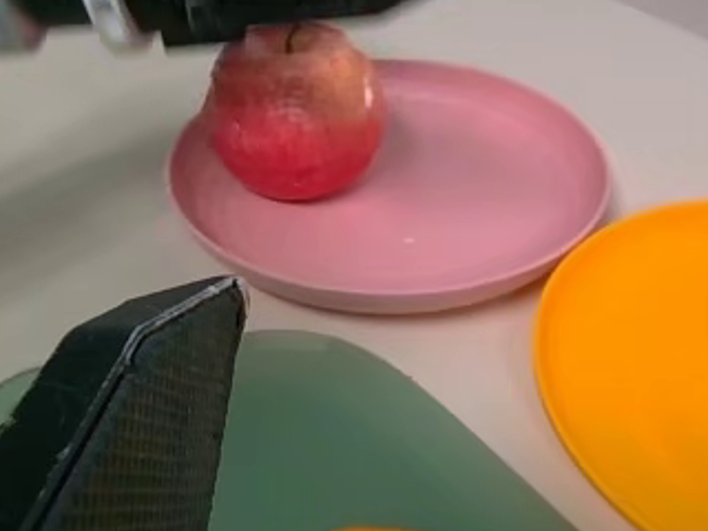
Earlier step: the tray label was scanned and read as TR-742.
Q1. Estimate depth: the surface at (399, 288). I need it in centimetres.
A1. approx. 34.0 cm

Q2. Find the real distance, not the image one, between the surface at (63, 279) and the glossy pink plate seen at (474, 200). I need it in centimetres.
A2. approx. 17.4 cm

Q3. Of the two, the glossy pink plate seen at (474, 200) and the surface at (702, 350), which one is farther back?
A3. the glossy pink plate seen at (474, 200)

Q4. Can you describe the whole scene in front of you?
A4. A red apple with a yellowish top sits on the left side of a pink plate on a white surface. An orange-yellow plate is partly in view on the right, and a green dish-like object is at the bottom. Dark gripper parts show at the top and lower left.

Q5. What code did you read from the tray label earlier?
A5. The tray label read TR-742.

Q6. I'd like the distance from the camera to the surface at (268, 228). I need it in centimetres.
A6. approx. 37.6 cm

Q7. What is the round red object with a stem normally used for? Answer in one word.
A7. Eating

